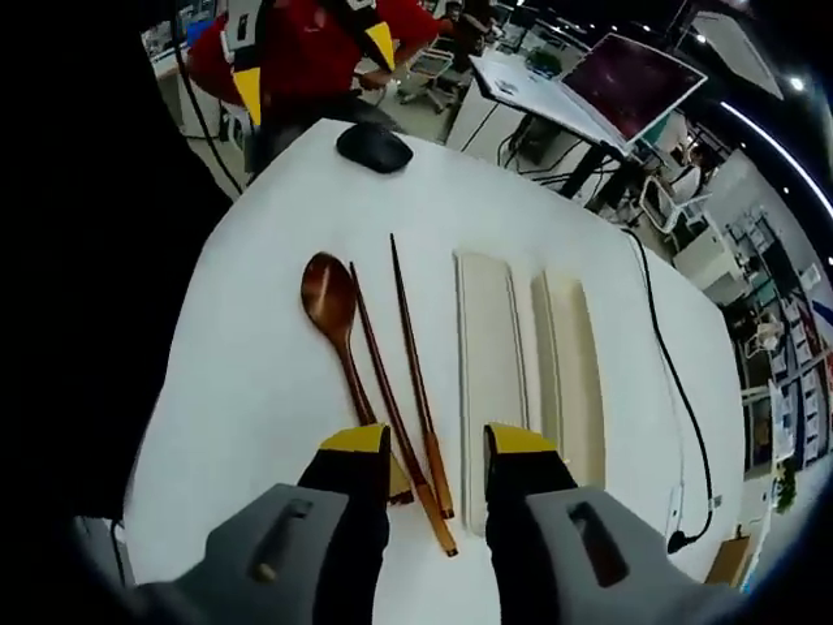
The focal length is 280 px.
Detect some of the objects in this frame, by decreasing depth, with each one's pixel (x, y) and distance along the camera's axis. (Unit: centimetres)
black computer mouse: [374, 146], 27.5 cm
beige plastic case base: [492, 376], 20.3 cm
beige plastic case base: [572, 402], 20.1 cm
brown wooden spoon: [328, 289], 18.3 cm
brown wooden chopstick: [431, 442], 16.5 cm

